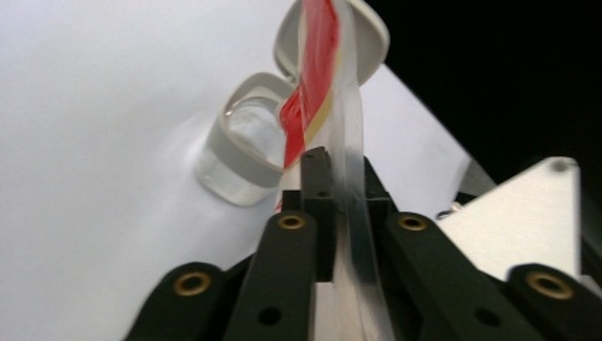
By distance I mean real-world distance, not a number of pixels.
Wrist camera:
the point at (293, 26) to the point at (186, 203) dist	17.5 cm
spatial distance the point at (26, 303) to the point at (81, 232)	5.3 cm
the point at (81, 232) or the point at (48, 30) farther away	the point at (48, 30)
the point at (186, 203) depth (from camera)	27.8 cm
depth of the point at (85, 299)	22.3 cm
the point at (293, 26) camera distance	22.4 cm
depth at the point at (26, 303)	20.8 cm
